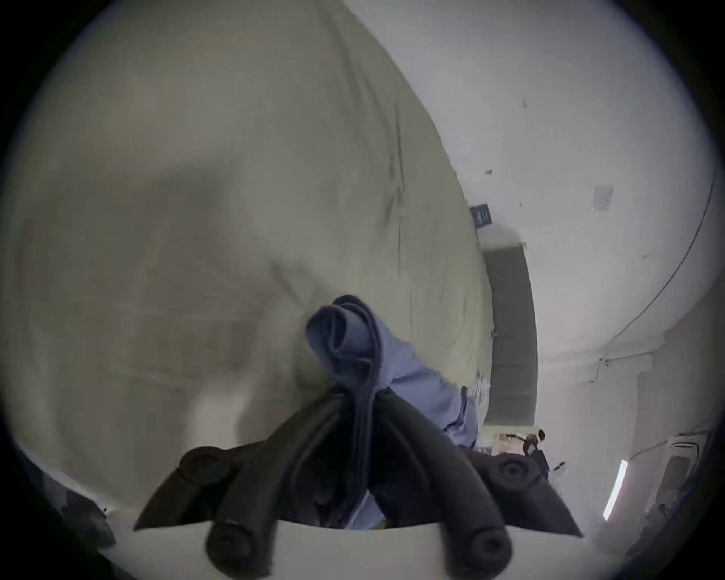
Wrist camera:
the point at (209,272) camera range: 9.8 centimetres
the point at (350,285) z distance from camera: 19.0 centimetres
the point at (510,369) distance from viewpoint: 91.9 centimetres
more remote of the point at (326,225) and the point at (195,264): The point at (326,225)
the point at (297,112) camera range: 14.5 centimetres
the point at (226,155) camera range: 10.1 centimetres
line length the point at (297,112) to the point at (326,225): 11.5 centimetres
